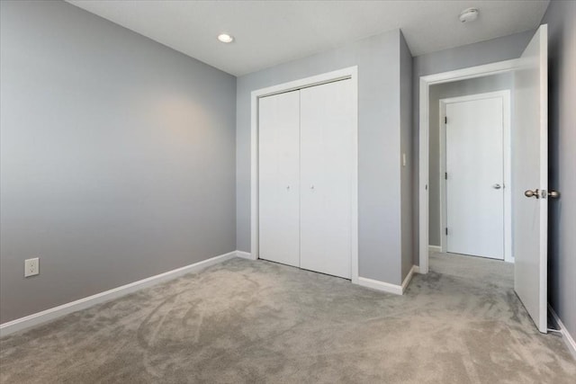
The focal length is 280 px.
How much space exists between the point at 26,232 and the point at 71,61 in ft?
4.10

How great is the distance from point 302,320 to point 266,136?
6.91ft

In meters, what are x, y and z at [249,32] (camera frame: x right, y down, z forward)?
(-0.34, -1.40, 2.44)

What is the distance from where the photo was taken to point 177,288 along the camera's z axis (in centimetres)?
252

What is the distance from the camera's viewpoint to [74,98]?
6.73 ft

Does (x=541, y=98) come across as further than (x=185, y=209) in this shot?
No

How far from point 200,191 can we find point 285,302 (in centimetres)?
154

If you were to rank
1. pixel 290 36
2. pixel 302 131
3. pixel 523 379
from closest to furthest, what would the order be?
pixel 523 379, pixel 290 36, pixel 302 131

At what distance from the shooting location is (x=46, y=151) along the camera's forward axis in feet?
6.27

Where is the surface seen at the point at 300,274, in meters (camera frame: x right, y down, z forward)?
(0.13, 0.86, 2.89)

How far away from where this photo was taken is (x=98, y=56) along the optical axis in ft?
7.16

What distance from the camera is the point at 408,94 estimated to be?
2674 mm

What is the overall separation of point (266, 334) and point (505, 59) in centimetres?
303

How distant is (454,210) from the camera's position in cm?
370

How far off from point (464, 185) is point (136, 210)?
385 centimetres

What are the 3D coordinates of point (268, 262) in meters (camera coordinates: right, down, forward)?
(-0.23, 0.84, 3.30)

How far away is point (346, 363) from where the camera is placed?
1474 mm

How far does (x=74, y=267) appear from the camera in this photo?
6.81ft

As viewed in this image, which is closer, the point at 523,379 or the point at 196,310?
the point at 523,379

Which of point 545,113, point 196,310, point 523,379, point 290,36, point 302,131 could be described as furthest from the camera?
point 302,131

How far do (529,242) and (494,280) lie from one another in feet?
3.09

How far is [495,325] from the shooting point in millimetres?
1843

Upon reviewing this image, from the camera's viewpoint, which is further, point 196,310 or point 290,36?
point 290,36
